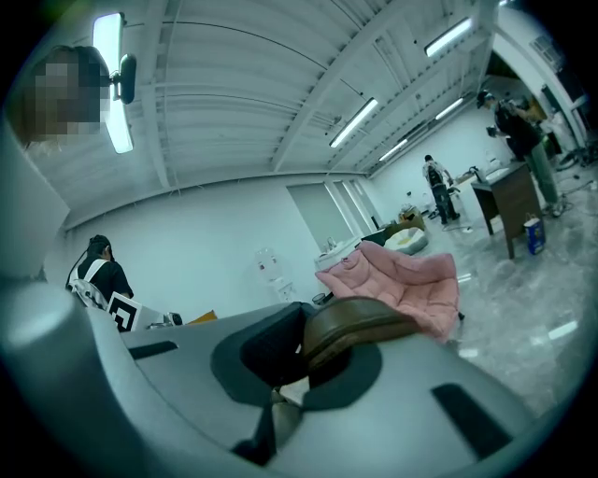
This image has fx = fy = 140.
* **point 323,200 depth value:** 363.9 centimeters.
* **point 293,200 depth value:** 306.2 centimeters.
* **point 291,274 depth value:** 227.7 centimeters.
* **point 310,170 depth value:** 335.4 centimeters.
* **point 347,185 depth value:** 453.2 centimeters.
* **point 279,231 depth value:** 246.6 centimeters.
